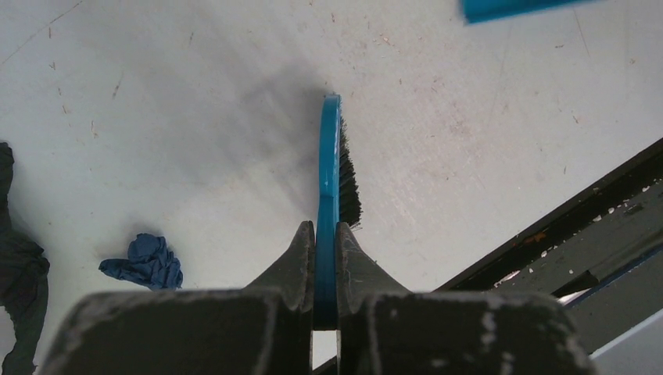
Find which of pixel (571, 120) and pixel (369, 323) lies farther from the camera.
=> pixel (571, 120)
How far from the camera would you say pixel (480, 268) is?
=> ~28.5cm
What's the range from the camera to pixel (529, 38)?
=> ~24.2cm
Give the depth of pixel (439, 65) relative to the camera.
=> ~23.9cm
